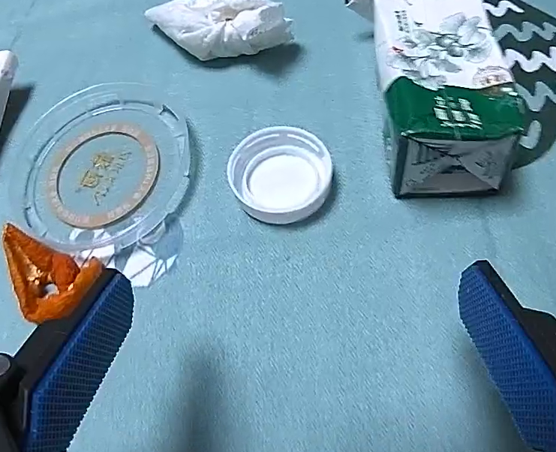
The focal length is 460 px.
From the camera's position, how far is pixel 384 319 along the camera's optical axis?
0.510 feet

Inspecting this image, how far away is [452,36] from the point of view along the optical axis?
0.170m

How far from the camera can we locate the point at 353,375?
148 mm

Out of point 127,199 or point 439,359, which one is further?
point 127,199

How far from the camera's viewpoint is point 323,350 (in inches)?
6.02

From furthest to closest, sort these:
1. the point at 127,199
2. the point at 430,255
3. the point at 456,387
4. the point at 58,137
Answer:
the point at 58,137
the point at 127,199
the point at 430,255
the point at 456,387

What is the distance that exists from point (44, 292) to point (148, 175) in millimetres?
68

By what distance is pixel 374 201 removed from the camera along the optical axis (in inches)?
7.00

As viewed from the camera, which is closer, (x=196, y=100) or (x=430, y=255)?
(x=430, y=255)

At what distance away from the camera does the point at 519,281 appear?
155 millimetres

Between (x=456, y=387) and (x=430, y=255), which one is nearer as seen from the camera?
(x=456, y=387)

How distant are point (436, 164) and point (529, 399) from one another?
0.325ft

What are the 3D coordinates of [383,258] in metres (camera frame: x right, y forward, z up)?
(0.038, 0.166, -0.013)

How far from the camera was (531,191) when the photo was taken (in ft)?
0.561

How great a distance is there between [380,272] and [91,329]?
10.4 centimetres

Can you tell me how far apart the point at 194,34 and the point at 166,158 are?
6.3 cm

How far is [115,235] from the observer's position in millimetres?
181

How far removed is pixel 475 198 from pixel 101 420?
16.4cm

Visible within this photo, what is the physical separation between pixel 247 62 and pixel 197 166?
0.065m

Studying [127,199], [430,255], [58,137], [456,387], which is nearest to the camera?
[456,387]

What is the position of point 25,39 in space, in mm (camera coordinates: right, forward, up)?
(-171, 256, 116)

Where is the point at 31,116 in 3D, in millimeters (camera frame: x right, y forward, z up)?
(-134, 219, 54)

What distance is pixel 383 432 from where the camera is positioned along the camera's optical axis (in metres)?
0.137
